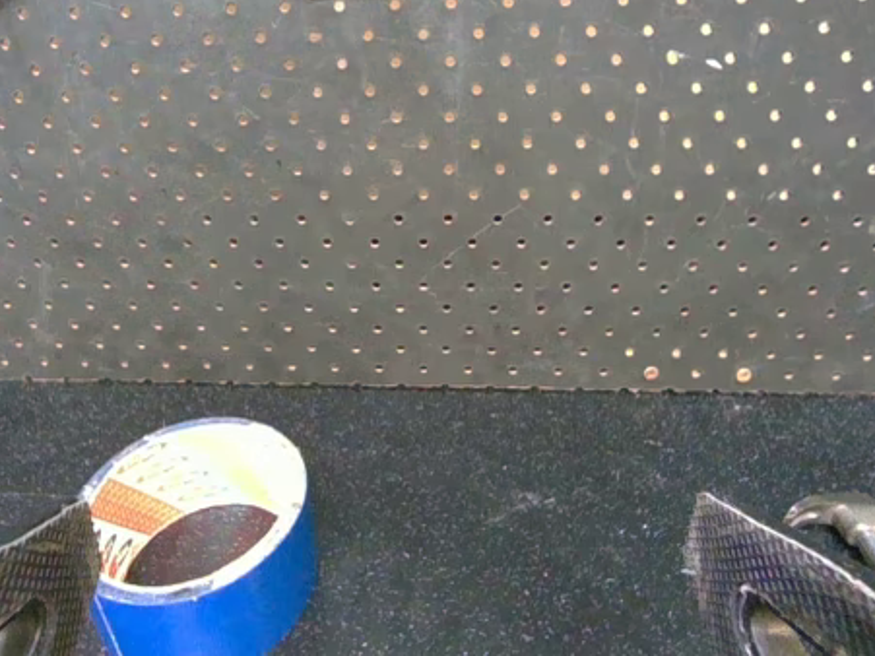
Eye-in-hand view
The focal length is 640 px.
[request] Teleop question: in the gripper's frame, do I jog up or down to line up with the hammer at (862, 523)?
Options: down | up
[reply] down
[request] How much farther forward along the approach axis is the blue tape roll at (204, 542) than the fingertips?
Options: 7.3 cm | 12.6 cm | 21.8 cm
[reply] 12.6 cm
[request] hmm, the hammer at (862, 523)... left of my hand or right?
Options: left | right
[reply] right
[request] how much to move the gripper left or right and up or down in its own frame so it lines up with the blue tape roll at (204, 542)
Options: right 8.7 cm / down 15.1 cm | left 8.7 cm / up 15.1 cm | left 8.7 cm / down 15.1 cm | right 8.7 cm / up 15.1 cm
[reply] left 8.7 cm / down 15.1 cm
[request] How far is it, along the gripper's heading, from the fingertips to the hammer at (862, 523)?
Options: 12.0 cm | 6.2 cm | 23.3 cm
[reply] 12.0 cm
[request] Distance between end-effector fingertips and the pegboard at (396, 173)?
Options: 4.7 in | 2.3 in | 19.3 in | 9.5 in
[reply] 9.5 in
